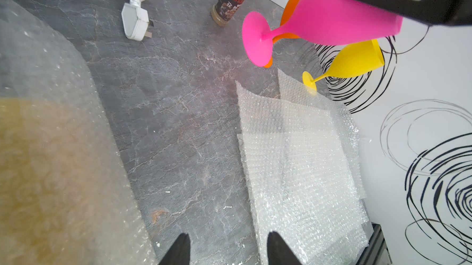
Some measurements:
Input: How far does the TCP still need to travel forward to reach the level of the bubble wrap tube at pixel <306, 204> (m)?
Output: 0.205 m.
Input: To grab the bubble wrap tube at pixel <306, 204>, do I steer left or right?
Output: Right.
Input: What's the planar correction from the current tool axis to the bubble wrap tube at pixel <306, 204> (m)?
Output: Right by 0.161 m and down by 0.189 m.
